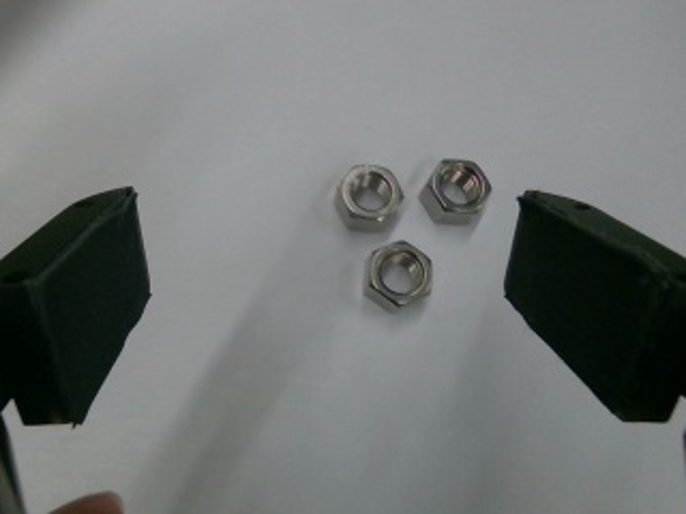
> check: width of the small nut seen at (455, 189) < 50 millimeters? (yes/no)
yes
